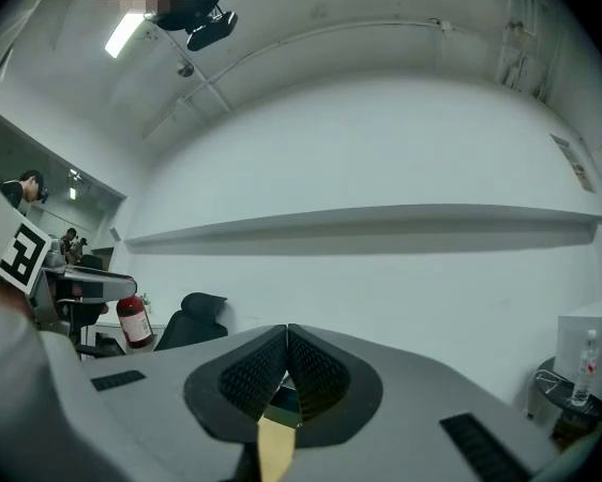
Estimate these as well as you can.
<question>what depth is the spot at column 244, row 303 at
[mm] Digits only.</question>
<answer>829</answer>
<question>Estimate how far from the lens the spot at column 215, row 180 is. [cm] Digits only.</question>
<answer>108.0</answer>
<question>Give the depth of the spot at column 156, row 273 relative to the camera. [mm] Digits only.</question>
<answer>1209</answer>
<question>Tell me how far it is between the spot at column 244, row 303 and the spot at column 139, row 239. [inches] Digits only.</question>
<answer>66.0</answer>
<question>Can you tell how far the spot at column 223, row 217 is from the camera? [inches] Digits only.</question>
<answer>34.9</answer>
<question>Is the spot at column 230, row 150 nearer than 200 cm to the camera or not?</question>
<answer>Yes</answer>
